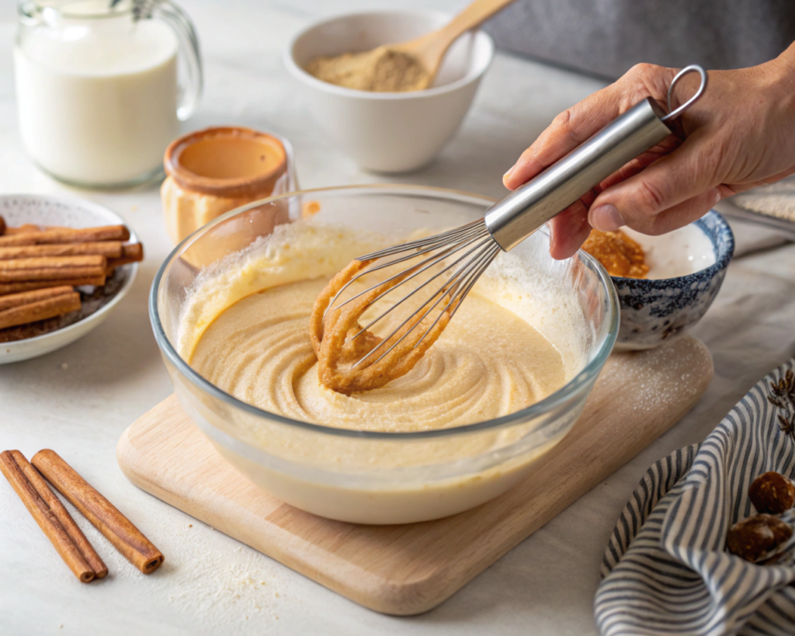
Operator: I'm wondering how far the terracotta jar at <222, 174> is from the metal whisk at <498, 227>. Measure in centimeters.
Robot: approx. 28.4 centimeters
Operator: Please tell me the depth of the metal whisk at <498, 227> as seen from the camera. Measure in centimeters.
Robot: approx. 59.7 centimeters
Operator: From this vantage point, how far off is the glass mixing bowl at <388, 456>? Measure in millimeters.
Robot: approx. 561 millimeters
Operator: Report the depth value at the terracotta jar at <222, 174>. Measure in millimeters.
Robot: approx. 820 millimeters
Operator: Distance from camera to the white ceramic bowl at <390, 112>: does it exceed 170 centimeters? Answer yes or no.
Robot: no
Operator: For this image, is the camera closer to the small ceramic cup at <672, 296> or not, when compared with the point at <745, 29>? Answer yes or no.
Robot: yes
